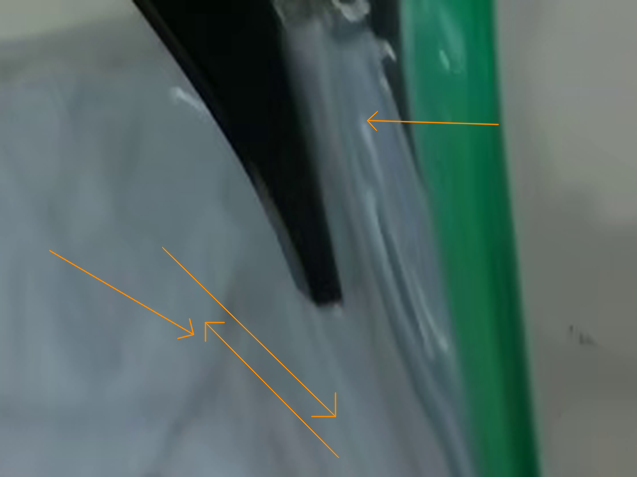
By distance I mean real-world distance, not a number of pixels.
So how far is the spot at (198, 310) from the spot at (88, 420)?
1.5 inches

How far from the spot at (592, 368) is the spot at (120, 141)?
5.8 inches

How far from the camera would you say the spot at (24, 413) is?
13.8 inches

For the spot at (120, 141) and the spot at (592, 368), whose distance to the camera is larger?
the spot at (120, 141)

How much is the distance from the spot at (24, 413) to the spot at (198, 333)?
1.9 inches

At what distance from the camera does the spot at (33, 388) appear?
13.9 inches

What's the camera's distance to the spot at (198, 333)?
13.8 inches

